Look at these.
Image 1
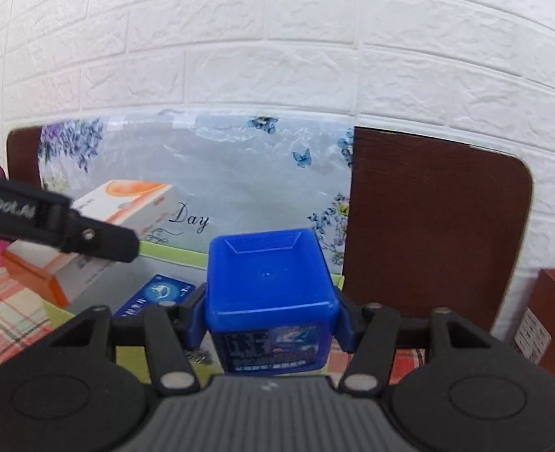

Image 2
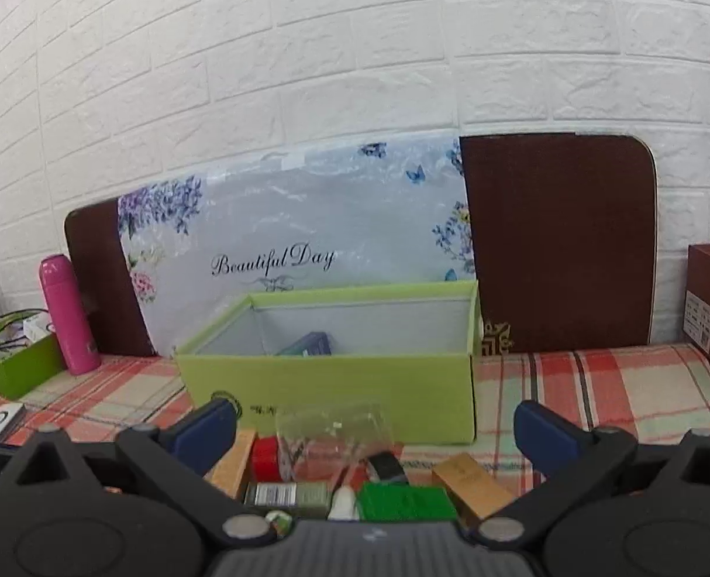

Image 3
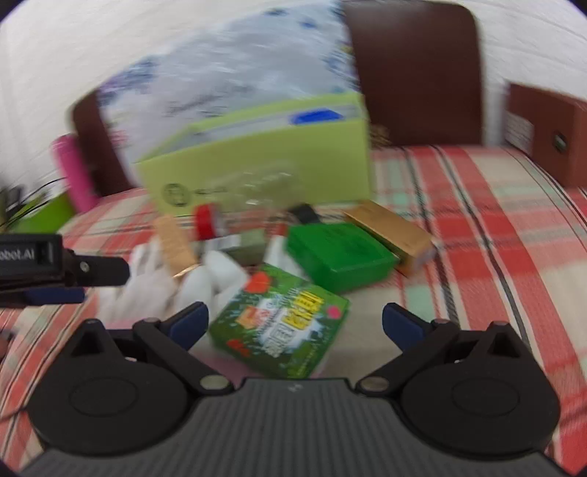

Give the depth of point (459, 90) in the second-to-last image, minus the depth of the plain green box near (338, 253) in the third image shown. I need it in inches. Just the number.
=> 9.7
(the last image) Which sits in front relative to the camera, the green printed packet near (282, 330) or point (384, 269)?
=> green printed packet near (282, 330)
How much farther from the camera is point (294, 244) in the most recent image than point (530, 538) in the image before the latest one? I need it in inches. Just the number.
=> 5.7
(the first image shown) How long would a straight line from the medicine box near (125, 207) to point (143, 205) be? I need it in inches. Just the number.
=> 0.5
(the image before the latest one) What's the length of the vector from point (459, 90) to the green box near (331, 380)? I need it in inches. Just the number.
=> 12.8
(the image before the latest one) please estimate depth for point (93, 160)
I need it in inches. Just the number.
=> 23.0
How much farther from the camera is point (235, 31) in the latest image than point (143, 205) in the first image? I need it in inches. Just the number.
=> 5.4
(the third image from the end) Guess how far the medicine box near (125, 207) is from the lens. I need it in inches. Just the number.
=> 7.1
